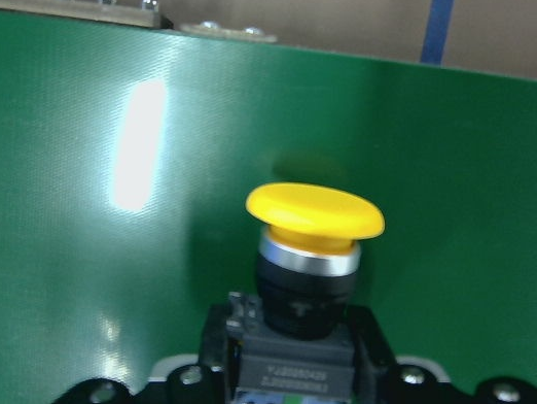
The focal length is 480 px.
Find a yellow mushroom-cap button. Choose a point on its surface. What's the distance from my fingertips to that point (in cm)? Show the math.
Where the fingertips would meet: at (296, 333), depth ≈ 16.0 cm
Yellow mushroom-cap button: at (313, 219), depth ≈ 13.4 cm
Ahead = object depth - fingertip depth = 13.4 - 16.0 = -2.6 cm
Right of the fingertips ≈ 0.3 cm
Down from the fingertips ≈ -4.1 cm
Distance = √(ahead² + right² + down²) = √((-2.6)² + 0.3² + (-4.1)²) = 4.9 cm
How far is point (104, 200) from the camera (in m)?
0.168
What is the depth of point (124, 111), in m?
0.163
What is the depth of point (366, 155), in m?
0.166
